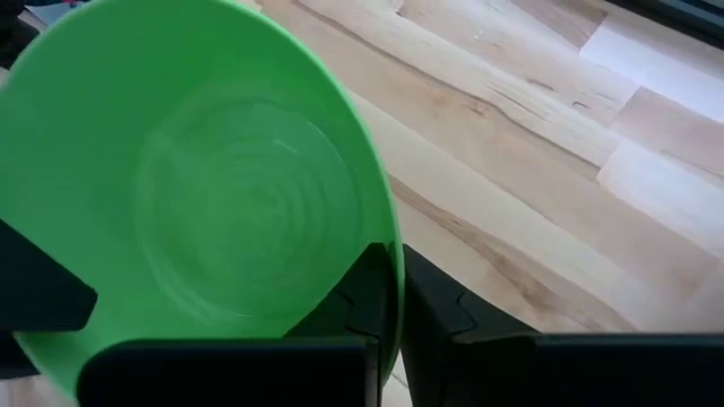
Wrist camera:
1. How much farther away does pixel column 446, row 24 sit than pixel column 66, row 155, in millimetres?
Along the optical axis, pixel column 446, row 24 is offset behind pixel column 66, row 155 by 232 millimeters.
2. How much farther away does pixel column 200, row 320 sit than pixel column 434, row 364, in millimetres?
Along the optical axis, pixel column 200, row 320 is offset behind pixel column 434, row 364 by 68 millimeters.
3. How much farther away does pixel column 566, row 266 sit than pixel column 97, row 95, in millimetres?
Along the optical axis, pixel column 566, row 266 is offset behind pixel column 97, row 95 by 171 millimeters.
